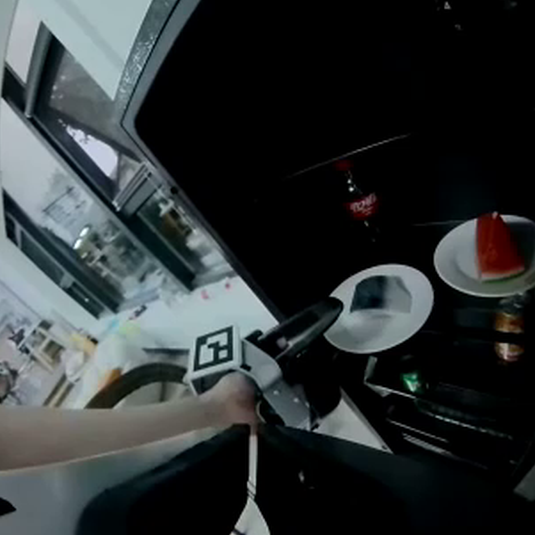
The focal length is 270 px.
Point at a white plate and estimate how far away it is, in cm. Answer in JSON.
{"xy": [383, 308], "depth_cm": 30.9}
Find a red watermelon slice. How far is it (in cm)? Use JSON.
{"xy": [491, 255], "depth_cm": 23.5}
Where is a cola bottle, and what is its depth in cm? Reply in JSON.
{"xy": [356, 198], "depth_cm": 37.6}
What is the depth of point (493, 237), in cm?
22.9
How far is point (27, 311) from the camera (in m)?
3.539
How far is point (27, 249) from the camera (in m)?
2.704
